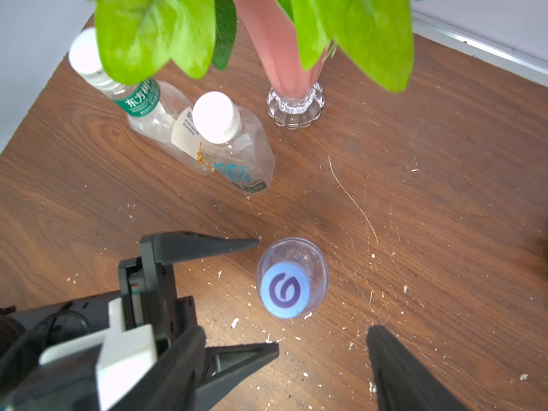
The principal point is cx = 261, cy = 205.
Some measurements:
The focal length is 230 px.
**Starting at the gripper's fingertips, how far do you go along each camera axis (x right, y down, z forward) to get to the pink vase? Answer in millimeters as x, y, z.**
(27, -195, 233)

